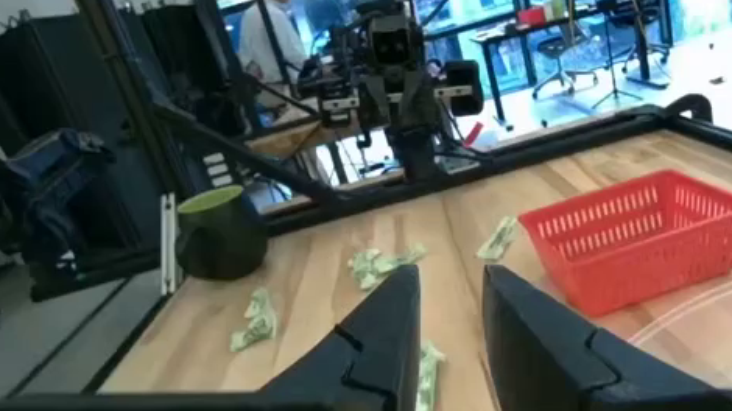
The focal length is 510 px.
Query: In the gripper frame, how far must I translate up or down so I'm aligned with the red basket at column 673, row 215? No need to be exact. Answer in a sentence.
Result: Go 114 mm down.
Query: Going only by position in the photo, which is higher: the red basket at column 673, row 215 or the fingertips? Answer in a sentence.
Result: The red basket at column 673, row 215 is higher in the photo.
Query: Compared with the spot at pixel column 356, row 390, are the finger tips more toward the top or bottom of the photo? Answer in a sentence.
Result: The finger tips are nearer the top of the photo than the spot at pixel column 356, row 390.
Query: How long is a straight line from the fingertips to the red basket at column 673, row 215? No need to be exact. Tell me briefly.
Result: About 417 mm from the red basket at column 673, row 215.
